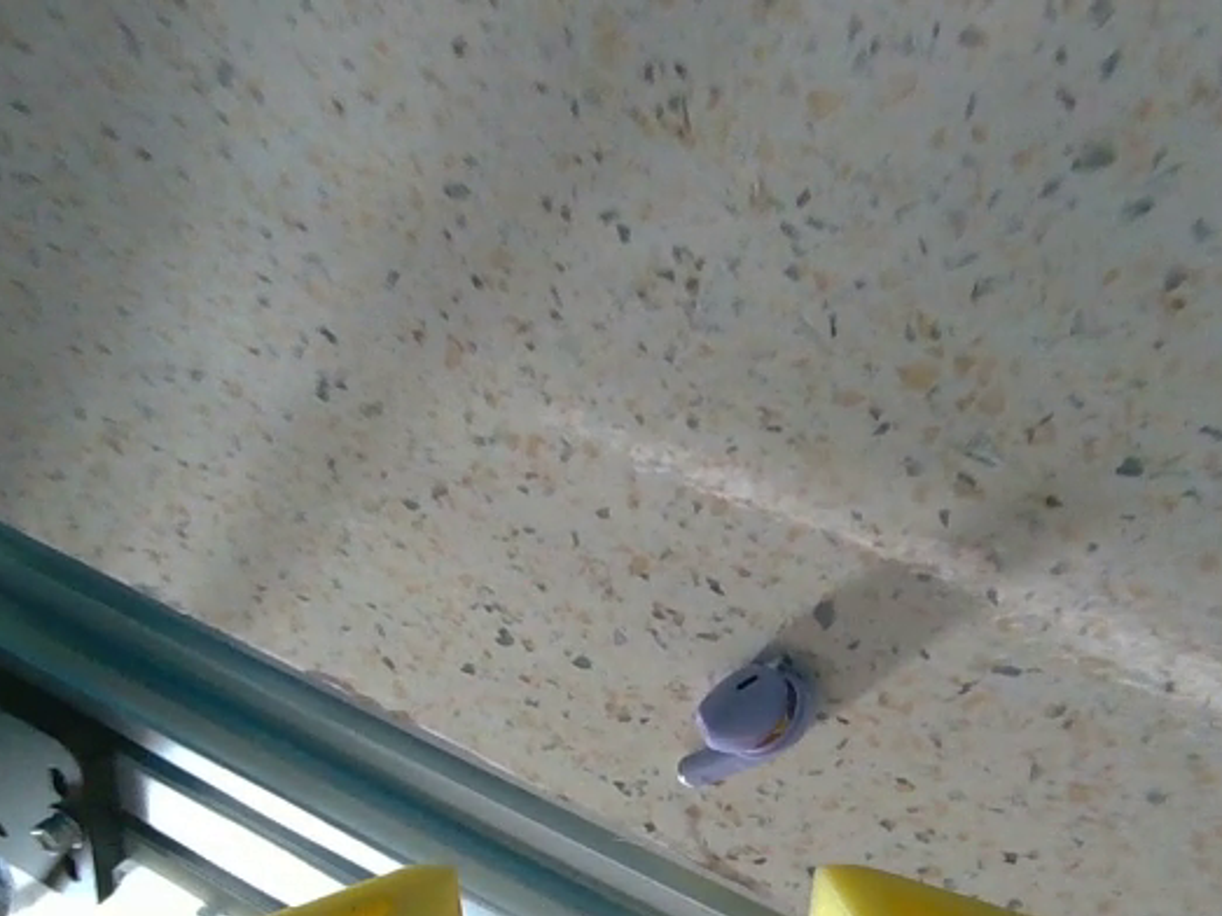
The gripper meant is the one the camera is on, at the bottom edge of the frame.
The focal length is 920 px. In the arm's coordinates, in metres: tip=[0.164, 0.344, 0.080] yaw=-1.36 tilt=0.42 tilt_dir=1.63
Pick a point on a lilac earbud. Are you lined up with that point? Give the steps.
Lilac earbud: pixel (753, 713)
Spot straight below the gripper: (798, 630)
Gap right in the picture ≈ -0.004 m
Gap up in the picture ≈ -0.010 m
Picture right, in the arm's axes = (cos(yaw), sin(yaw)) = (cos(-1.36), sin(-1.36)) = (0.209, -0.978)
Picture up, in the arm's axes = (-sin(yaw), cos(yaw)) = (0.978, 0.209)
Move = gap right × picture right + gap up × picture up = -0.004 × (0.209, -0.978) + (-0.010) × (0.978, 0.209) = (-0.011, 0.002) m
New position = tip + move = (0.164, 0.344) + (-0.011, 0.002) = (0.153, 0.346) m
Distance to move = √((-0.011)² + 0.002²) = 0.011 m
Lined up (within 0.02 m)? 0.011 < 0.02, so yes
